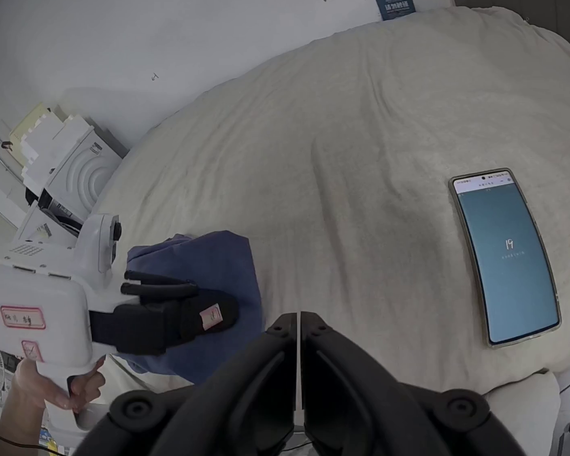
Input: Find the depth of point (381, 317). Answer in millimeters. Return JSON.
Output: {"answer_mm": 171}
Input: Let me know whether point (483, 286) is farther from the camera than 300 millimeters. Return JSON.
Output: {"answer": false}
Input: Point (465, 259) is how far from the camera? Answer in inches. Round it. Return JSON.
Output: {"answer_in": 6}
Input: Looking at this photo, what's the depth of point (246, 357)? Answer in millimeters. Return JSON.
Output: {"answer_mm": 69}
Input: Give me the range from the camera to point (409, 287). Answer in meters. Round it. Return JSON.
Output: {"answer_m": 0.17}
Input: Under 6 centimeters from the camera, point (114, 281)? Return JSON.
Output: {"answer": false}
